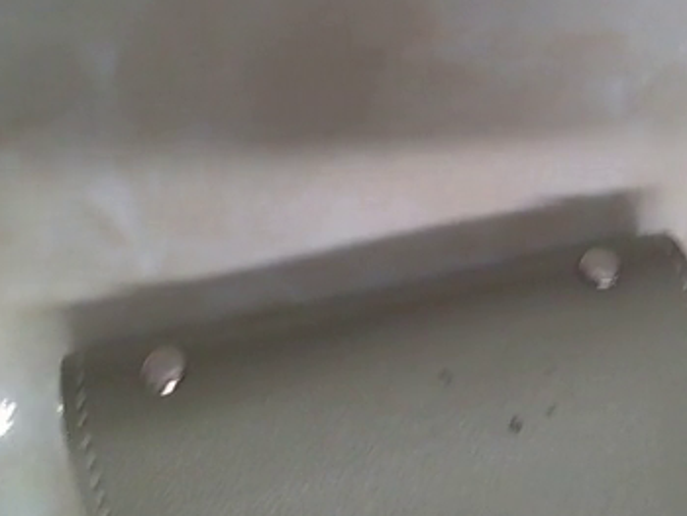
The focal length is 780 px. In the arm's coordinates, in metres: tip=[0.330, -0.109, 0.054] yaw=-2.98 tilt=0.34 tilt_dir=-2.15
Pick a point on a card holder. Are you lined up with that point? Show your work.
Card holder: pixel (405, 438)
Spot straight below the gripper: (317, 344)
Gap right in the image ~ 0.014 m
Gap up in the image ~ -0.016 m
Image right, in the arm's axes = (cos(yaw), sin(yaw)) = (cos(-2.98), sin(-2.98)) = (-0.987, -0.161)
Image up, in the arm's axes = (-sin(yaw), cos(yaw)) = (0.161, -0.987)
Move = gap right * image right + gap up * image up = 0.014 * (-0.987, -0.161) + (-0.016) * (0.161, -0.987) = (-0.016, 0.014) m
Target = tip + move = (0.330, -0.109) + (-0.016, 0.014) = (0.314, -0.095) m
Distance to move = sqrt((-0.016)**2 + 0.014**2) = 0.021 m
Lined up (within 0.02 m)? 0.021 >= 0.02, so no
